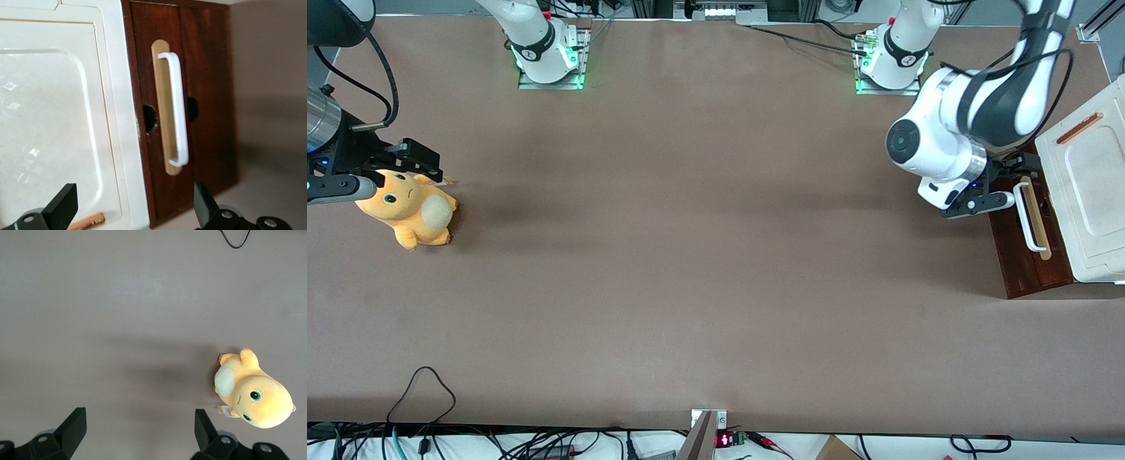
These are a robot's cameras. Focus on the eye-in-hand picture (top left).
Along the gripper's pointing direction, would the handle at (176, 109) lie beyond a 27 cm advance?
no
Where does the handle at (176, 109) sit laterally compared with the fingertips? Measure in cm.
right: 5.0
